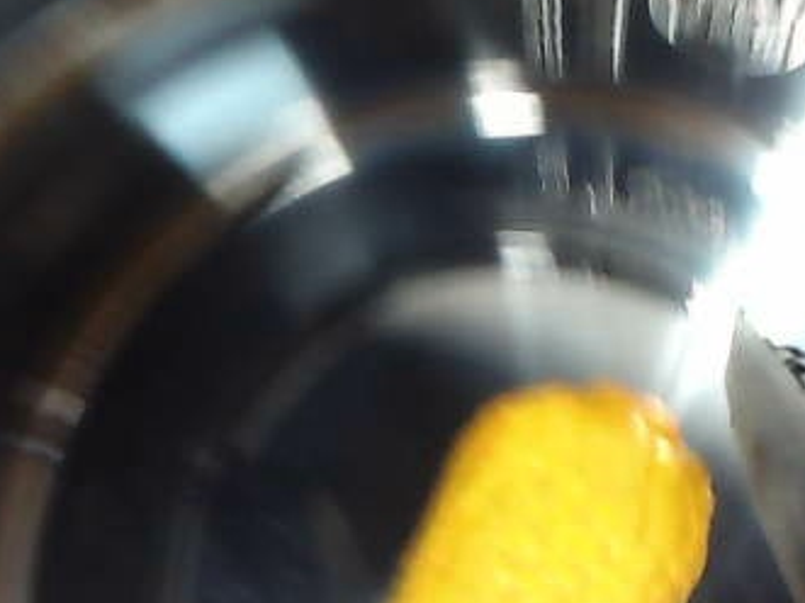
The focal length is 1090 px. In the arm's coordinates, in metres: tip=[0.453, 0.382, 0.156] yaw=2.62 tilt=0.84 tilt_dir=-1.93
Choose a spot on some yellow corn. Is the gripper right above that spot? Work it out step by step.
Yellow corn: pixel (560, 558)
Where the gripper would land: (448, 518)
Offset right in the image ≈ 0.023 m
Offset up in the image ≈ -0.018 m
Image right, in the arm's axes = (cos(yaw), sin(yaw)) = (cos(2.62), sin(2.62)) = (-0.867, 0.498)
Image up, in the arm's axes = (-sin(yaw), cos(yaw)) = (-0.498, -0.867)
Move = offset right · image right + offset up · image up = 0.023 · (-0.867, 0.498) + (-0.018) · (-0.498, -0.867) = (-0.011, 0.027) m
Target = tip + move = (0.453, 0.382) + (-0.011, 0.027) = (0.442, 0.409) m
Length of the move = √((-0.011)² + 0.027²) = 0.029 m
Lined up (within 0.02 m)? 0.029 ≥ 0.02, so no
